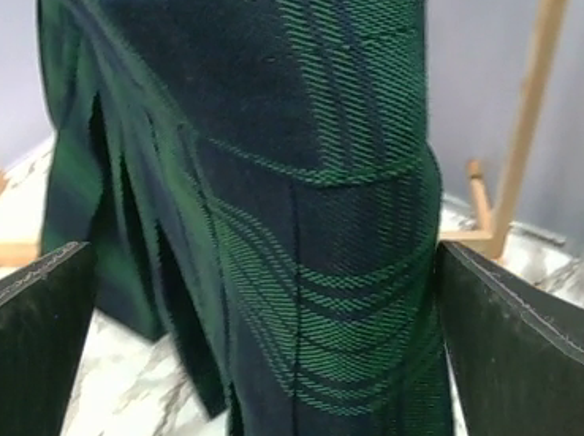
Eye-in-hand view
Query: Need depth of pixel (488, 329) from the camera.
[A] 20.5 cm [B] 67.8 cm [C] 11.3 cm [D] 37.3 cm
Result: [C]
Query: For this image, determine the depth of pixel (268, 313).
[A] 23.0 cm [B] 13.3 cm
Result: [B]
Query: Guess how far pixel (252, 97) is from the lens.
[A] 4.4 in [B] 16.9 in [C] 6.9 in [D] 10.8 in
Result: [A]
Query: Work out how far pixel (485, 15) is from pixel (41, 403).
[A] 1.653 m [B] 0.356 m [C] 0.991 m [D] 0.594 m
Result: [D]
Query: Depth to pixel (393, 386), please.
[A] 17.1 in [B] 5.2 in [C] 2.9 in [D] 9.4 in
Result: [B]
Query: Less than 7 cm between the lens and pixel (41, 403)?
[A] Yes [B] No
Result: [B]
